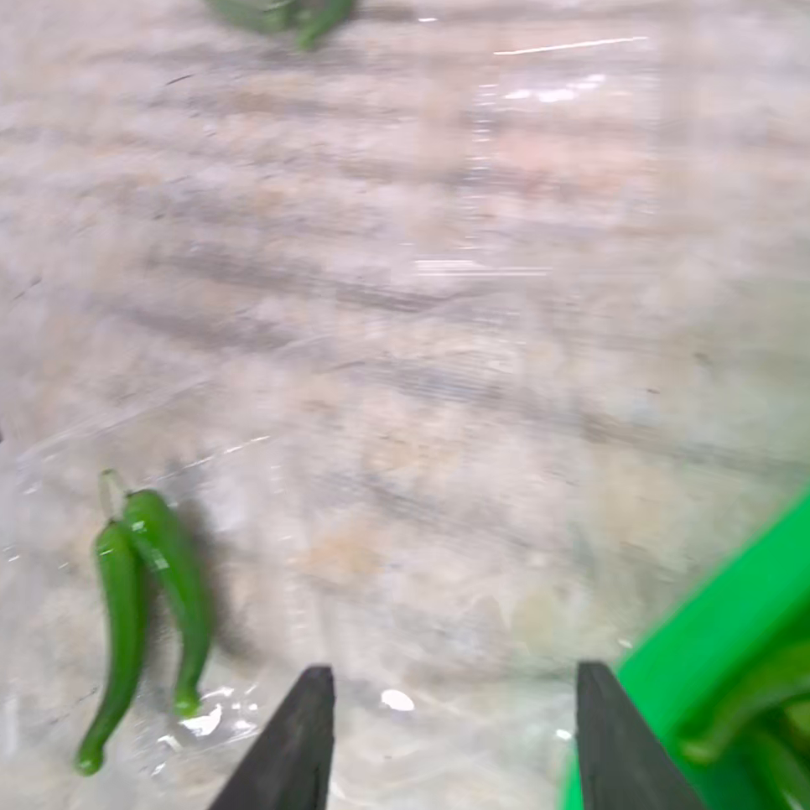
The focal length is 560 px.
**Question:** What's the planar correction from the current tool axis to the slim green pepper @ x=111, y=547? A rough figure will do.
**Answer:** left 17 cm, down 10 cm

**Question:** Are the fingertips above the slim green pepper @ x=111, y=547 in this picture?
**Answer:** no

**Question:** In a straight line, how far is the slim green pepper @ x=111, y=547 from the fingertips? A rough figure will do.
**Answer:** 25 cm

